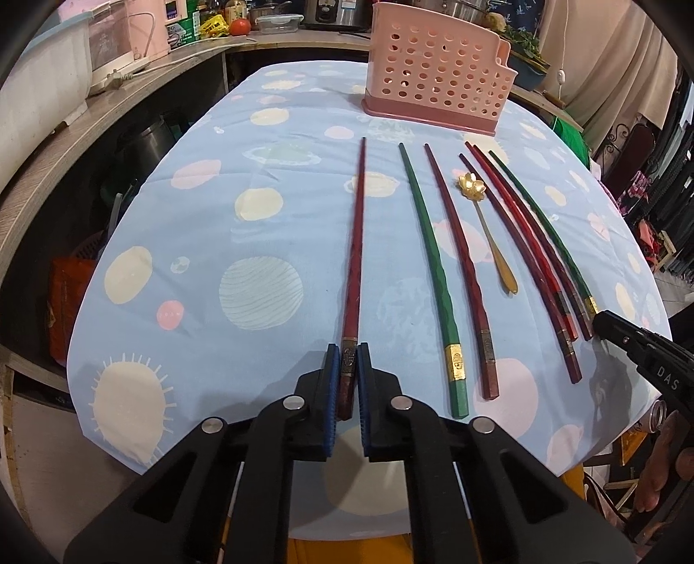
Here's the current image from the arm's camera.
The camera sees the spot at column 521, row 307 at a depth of 153mm.
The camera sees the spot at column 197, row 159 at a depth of 206mm.
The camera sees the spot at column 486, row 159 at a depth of 245mm.
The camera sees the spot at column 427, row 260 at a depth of 166mm.
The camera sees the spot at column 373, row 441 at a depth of 67mm.
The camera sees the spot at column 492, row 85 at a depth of 226mm.
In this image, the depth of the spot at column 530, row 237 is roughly 185mm.
